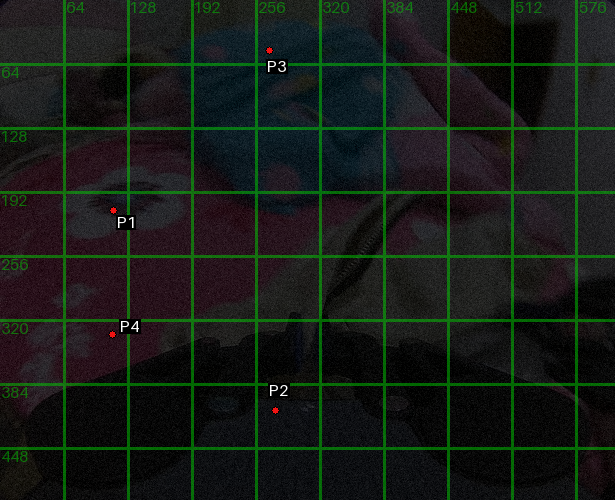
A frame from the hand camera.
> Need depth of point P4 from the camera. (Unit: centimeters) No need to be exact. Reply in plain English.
20 centimeters from the camera.
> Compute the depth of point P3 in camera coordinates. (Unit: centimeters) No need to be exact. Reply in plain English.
The camera is 61 centimeters from point P3.
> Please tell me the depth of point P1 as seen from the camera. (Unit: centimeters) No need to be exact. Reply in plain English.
37 centimeters from the camera.
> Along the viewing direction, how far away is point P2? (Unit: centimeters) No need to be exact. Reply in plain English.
Close to 6 centimeters.
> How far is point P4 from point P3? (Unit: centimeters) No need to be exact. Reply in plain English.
roughly 72 centimeters
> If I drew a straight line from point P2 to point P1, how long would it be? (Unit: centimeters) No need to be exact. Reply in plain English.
About 44 centimeters apart.
